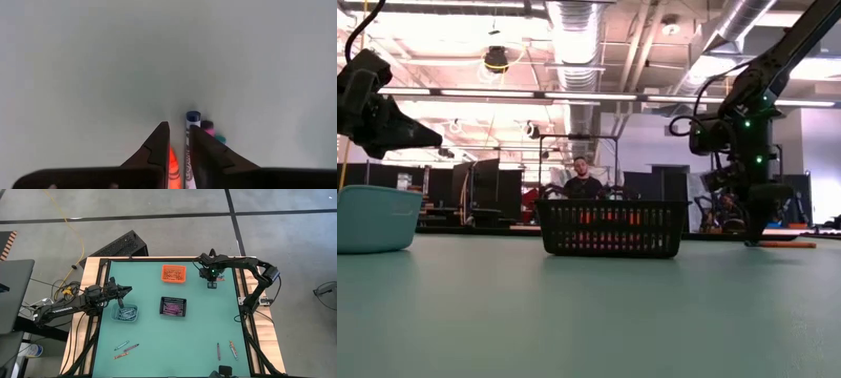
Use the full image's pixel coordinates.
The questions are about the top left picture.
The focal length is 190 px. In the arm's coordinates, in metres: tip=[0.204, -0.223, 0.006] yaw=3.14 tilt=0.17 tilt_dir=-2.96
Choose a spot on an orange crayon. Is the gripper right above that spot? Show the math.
Orange crayon: at (173, 171)
Going straight down, the gripper lands at: (175, 121)
Offset right in the image ≈ -0.002 m
Offset up in the image ≈ -0.036 m
Image right, in the arm's axes = (cos(yaw), sin(yaw)) = (cos(3.14), sin(3.14)) = (-1.000, 0.002)
Image up, in the arm's axes = (-sin(yaw), cos(yaw)) = (-0.002, -1.000)
Move = offset right · image right + offset up · image up = -0.002 · (-1.000, 0.002) + (-0.036) · (-0.002, -1.000) = (0.002, 0.036) m
New position = tip + move = (0.204, -0.223) + (0.002, 0.036) = (0.206, -0.187) m
Length of the move = √(0.002² + 0.036²) = 0.036 m
Lined up (within 0.02 m)? 0.036 ≥ 0.02, so no
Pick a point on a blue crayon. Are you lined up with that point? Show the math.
Blue crayon: at (193, 118)
Going straight down, the gripper lands at: (175, 121)
Offset right in the image ≈ 0.008 m
Offset up in the image ≈ 0.006 m
Image right, in the arm's axes = (cos(yaw), sin(yaw)) = (cos(3.14), sin(3.14)) = (-1.000, 0.002)
Image up, in the arm's axes = (-sin(yaw), cos(yaw)) = (-0.002, -1.000)
Move = offset right · image right + offset up · image up = 0.008 · (-1.000, 0.002) + 0.006 · (-0.002, -1.000) = (-0.008, -0.006) m
New position = tip + move = (0.204, -0.223) + (-0.008, -0.006) = (0.196, -0.229) m
Length of the move = √((-0.008)² + (-0.006)²) = 0.010 m
Lined up (within 0.02 m)? 0.010 < 0.02, so yes
